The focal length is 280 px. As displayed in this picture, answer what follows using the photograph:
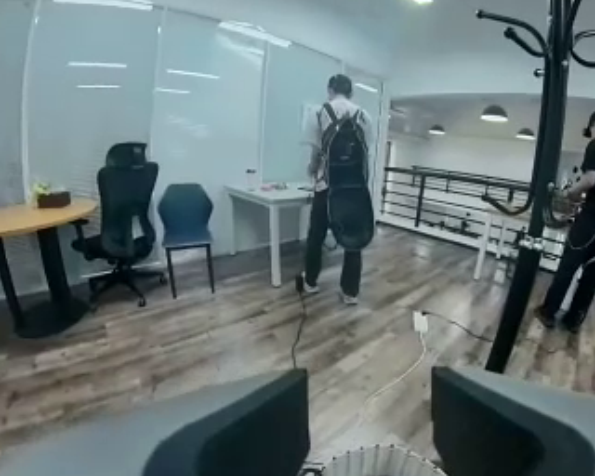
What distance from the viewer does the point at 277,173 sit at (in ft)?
10.346

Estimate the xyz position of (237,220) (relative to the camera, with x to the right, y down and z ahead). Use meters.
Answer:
(-0.636, -0.183, 2.986)

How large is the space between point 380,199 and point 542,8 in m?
3.470

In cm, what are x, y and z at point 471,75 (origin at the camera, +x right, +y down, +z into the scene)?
(211.4, -211.7, 278.0)

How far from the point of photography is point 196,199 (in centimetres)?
235.9

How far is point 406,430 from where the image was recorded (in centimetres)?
100.8

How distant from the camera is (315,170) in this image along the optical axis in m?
1.977

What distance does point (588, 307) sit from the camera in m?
1.344

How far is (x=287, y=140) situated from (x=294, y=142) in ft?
0.340

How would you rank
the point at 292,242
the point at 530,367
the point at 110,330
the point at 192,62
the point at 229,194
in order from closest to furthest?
the point at 530,367
the point at 110,330
the point at 192,62
the point at 229,194
the point at 292,242

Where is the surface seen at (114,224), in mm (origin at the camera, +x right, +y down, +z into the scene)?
(-1267, -89, 1851)

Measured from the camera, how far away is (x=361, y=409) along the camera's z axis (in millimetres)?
1152

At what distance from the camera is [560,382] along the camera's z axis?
1035 mm

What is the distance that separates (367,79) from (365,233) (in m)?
2.817

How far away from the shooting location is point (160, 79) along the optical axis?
2.227 m

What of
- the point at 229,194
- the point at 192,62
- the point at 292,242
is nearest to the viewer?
the point at 192,62

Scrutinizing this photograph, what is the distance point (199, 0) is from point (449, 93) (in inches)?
122.20

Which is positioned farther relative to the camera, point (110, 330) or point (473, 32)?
point (473, 32)

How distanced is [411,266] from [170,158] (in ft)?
8.432

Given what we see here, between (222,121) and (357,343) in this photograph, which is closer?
(357,343)

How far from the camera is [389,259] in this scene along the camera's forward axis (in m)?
2.959

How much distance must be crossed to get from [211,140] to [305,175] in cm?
120.4

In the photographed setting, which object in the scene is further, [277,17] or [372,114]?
[372,114]
